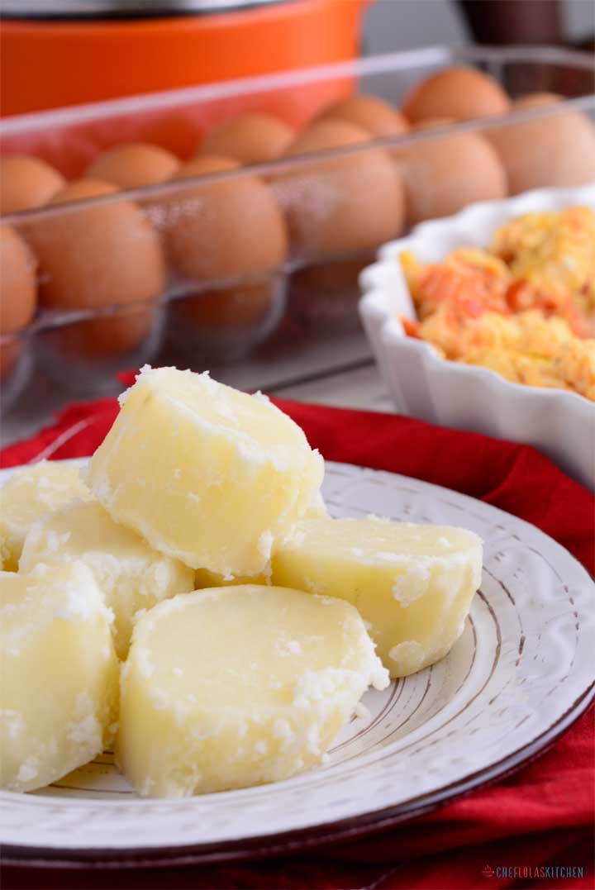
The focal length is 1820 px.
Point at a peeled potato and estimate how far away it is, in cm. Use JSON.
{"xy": [238, 689], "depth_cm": 36.8}
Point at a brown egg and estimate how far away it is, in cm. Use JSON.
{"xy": [225, 251], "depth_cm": 56.0}
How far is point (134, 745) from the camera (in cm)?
37.0
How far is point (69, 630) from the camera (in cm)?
36.9
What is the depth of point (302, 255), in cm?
58.2
